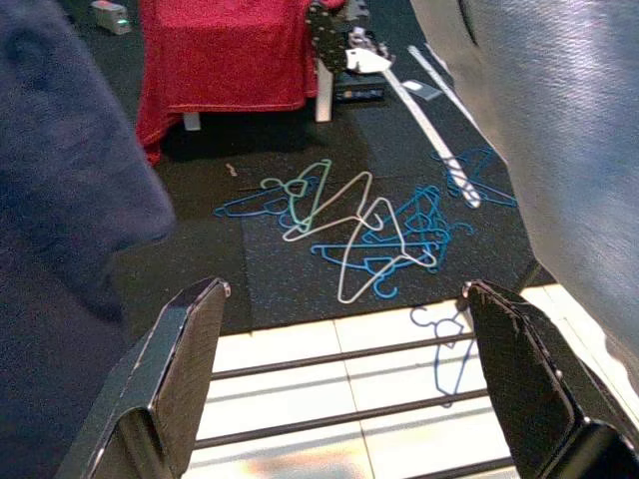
Prompt: Okay, how far behind the point at column 475, row 318 does the point at column 314, row 234 sit?
Response: 38 in

Prompt: Okay, how far behind the point at column 220, row 26 does the point at column 281, row 187 sit?
Response: 9 in

Prompt: Okay, how far behind the point at column 171, row 309 does the point at column 261, row 30 sit?
Response: 36 in

